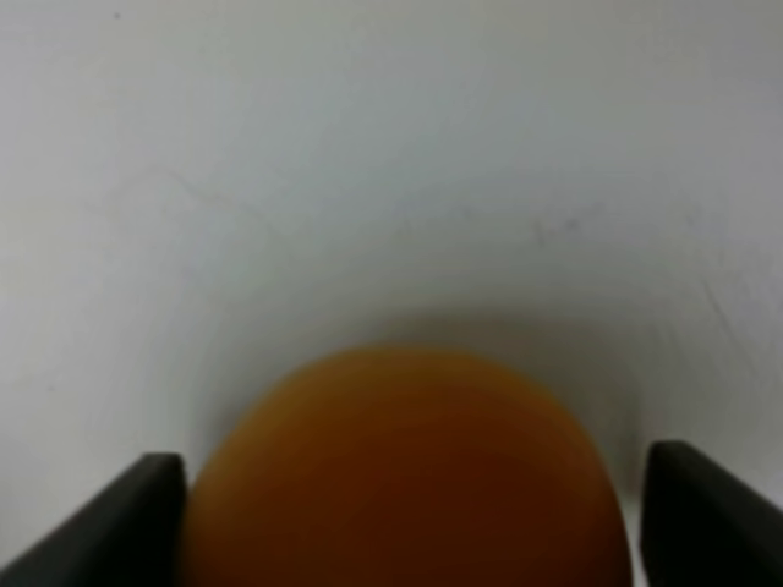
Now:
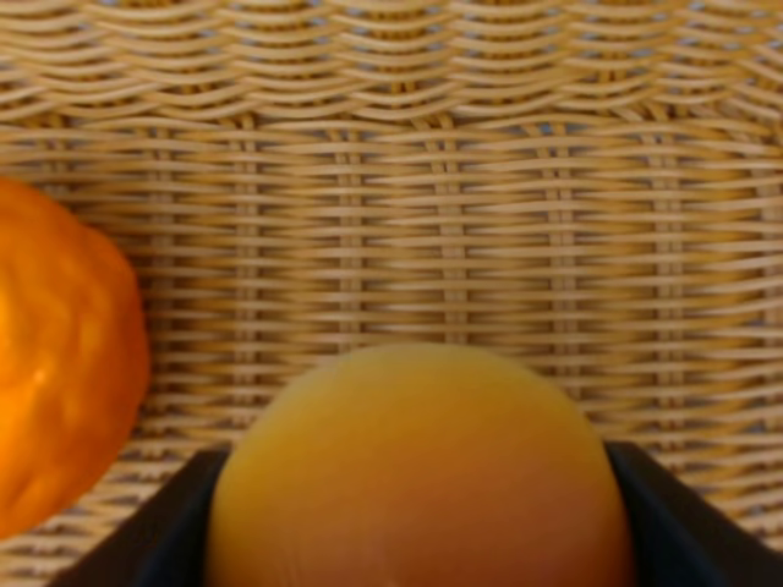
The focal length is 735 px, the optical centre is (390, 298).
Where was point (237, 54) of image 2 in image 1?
out of view
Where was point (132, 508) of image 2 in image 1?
on the gripper
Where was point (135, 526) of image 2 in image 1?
on the gripper
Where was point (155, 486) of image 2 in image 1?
on the gripper
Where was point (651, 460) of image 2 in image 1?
on the gripper
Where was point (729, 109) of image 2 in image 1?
out of view
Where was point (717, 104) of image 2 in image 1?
out of view
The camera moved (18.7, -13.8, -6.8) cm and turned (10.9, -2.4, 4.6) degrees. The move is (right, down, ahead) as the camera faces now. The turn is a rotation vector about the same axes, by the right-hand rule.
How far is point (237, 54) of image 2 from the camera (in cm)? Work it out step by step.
In image 1: out of view, so can't triangulate
Depth by eye: about 19.0 cm
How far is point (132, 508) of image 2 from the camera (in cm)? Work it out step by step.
In image 1: it moves with the camera, so can't triangulate
Depth by eye: about 10.1 cm
